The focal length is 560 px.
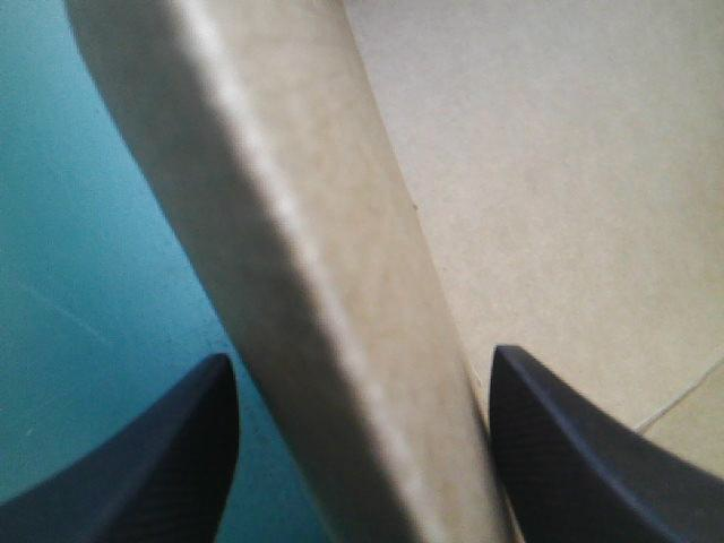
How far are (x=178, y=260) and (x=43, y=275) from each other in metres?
0.075

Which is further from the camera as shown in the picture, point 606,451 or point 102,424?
point 102,424

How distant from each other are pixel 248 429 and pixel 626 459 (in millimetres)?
275

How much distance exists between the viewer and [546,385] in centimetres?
9.6

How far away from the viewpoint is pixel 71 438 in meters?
0.312

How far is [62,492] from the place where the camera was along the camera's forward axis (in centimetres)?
7.1

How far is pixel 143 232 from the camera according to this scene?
33.8cm

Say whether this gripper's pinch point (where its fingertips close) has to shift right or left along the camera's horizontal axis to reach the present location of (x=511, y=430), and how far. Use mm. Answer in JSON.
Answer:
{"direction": "right", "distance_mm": 27}

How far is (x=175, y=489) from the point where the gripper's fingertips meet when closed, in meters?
0.046

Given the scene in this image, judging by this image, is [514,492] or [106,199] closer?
[514,492]

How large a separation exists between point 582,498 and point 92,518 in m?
0.061

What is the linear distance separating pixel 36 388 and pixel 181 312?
86 millimetres

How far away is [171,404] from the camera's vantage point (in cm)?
9.5

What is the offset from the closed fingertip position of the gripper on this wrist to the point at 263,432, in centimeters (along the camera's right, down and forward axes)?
(-5.5, 7.7, 20.1)

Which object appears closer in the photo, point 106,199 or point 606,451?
point 606,451

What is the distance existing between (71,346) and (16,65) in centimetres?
17.8

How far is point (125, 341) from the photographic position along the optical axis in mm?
325

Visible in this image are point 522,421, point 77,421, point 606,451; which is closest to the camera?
point 606,451

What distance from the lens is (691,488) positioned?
0.067 meters

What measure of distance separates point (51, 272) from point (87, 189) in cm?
5.3

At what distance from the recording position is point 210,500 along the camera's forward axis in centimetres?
10.1

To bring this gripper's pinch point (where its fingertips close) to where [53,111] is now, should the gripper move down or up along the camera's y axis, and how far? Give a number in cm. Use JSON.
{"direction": "up", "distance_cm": 11.3}

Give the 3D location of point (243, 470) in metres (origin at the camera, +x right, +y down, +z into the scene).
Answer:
(-0.064, 0.127, 0.317)

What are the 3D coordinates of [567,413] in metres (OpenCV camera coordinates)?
(0.032, 0.026, 0.087)

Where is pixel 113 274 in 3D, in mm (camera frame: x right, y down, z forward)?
(-144, 18, 332)

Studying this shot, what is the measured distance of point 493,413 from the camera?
116 millimetres

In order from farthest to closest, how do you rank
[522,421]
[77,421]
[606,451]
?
1. [77,421]
2. [522,421]
3. [606,451]
